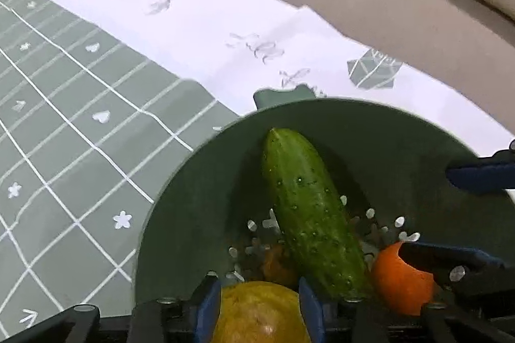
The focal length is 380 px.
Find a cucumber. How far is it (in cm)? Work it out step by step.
Pixel: (309, 210)
Edge pixels: (280, 227), (342, 204)
Span in the image = √((342 - 280)² + (227 - 204)²) = 66 px
True span ≈ 3.4 cm
Depth = focal length × true span / span in the image = 380 × 3.4 / 66 = 19.6 cm
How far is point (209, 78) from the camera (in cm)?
31.8
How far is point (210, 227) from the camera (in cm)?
21.2
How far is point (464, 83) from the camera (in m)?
0.320
